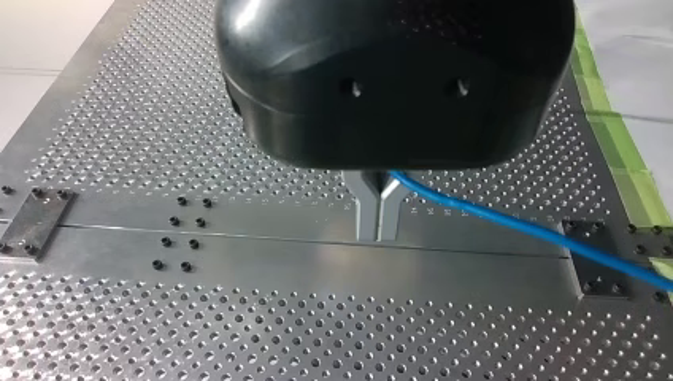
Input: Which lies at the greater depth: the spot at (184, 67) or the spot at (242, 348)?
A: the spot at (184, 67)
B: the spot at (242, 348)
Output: A
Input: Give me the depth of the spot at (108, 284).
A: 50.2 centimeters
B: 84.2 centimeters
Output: A
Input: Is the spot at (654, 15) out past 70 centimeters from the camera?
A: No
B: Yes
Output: B
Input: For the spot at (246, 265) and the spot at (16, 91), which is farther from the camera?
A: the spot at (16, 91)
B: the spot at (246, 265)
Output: A
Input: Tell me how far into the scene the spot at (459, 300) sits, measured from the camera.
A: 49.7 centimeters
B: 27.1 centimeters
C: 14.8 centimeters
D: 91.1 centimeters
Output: A
